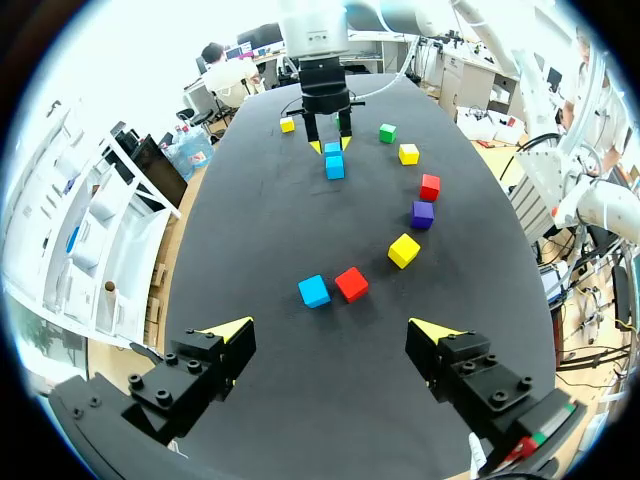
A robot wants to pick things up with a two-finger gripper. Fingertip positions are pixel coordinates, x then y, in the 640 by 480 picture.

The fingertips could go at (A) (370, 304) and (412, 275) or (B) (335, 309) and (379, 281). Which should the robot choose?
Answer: B

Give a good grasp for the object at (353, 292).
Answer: [[344, 316], [359, 261]]

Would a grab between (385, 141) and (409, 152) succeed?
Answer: No

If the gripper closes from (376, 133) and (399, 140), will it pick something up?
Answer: Yes

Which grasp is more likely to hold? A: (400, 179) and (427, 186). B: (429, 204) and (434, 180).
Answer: B

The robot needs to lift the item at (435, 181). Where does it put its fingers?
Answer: [[414, 187], [442, 194]]

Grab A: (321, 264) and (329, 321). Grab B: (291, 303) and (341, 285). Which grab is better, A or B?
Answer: A

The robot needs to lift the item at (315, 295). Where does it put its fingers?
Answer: [[306, 318], [323, 270]]

